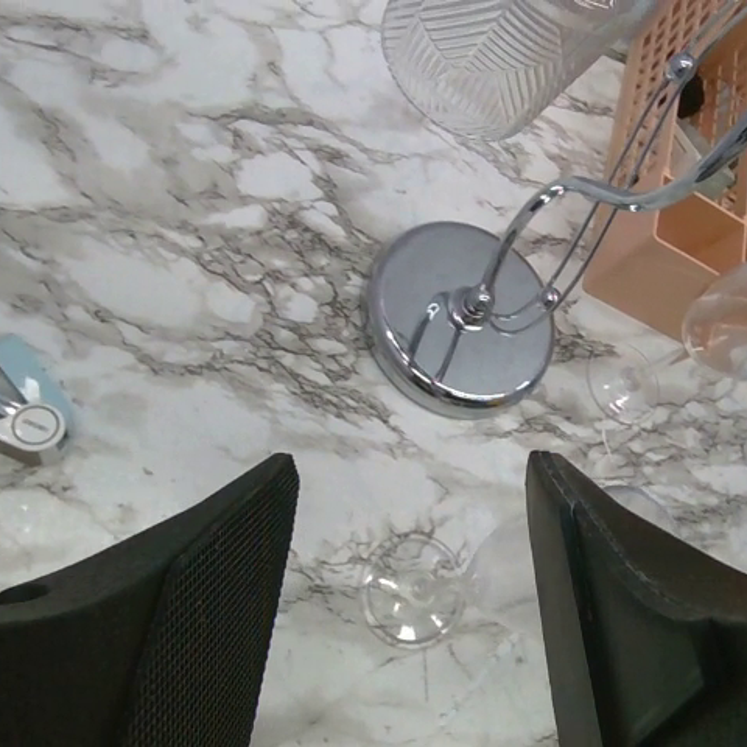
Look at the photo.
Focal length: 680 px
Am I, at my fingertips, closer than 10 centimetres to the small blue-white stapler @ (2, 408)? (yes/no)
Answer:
no
